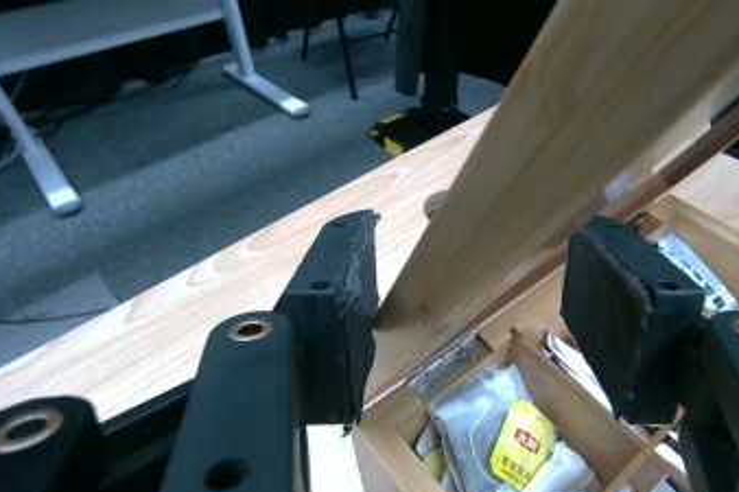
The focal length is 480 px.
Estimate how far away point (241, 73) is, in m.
1.811
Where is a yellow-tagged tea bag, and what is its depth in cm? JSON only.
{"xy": [519, 444], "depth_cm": 19.5}
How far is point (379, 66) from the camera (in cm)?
201.4
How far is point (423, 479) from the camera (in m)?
0.165
